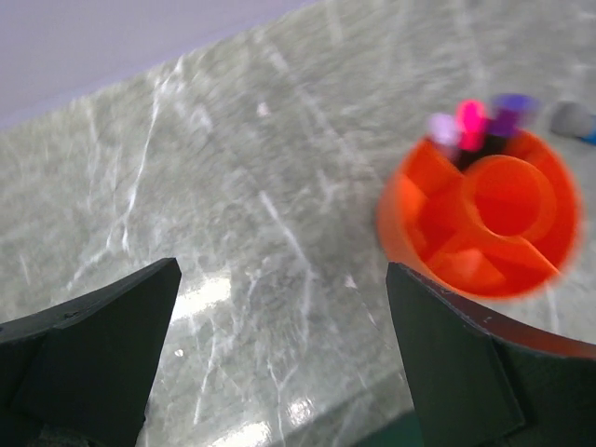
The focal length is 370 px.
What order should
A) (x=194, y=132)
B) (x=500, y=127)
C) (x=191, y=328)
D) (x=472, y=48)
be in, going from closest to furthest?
1. (x=500, y=127)
2. (x=191, y=328)
3. (x=194, y=132)
4. (x=472, y=48)

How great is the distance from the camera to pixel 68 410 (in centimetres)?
7.8

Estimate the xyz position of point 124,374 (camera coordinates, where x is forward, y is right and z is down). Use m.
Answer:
(0.103, -0.049, 0.042)

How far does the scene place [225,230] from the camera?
361mm

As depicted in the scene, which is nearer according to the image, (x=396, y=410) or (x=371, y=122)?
(x=396, y=410)

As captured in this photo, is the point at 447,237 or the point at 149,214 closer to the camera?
the point at 447,237

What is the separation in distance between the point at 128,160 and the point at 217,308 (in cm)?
17.1

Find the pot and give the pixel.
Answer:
(484, 224)

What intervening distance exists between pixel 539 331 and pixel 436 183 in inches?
10.19

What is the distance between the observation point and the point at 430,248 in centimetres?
30.5

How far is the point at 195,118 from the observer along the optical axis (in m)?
0.372

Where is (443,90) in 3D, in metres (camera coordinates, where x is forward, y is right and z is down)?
(0.397, 0.161, -0.148)

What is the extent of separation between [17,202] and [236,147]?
217 millimetres

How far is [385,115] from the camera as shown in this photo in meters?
0.388

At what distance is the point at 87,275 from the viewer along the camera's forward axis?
34.5 cm

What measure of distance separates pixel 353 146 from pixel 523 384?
34.0 cm

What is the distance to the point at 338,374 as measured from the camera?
1.154 feet

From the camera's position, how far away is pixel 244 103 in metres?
0.378
